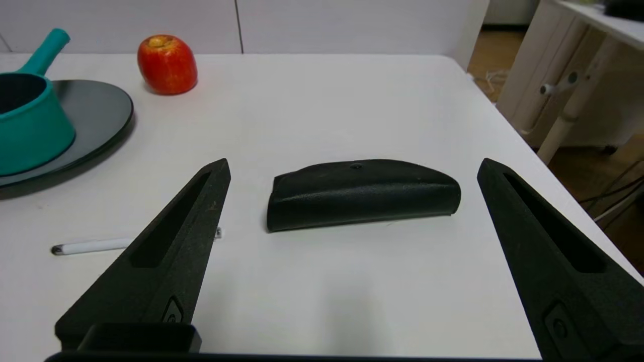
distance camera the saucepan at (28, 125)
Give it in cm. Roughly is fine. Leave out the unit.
32

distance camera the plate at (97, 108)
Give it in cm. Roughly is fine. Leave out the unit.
42

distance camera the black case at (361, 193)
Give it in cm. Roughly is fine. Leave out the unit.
29

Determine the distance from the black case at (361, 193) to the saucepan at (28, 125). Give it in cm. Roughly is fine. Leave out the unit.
33

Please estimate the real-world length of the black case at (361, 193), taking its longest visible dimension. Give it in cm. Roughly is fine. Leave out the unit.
17

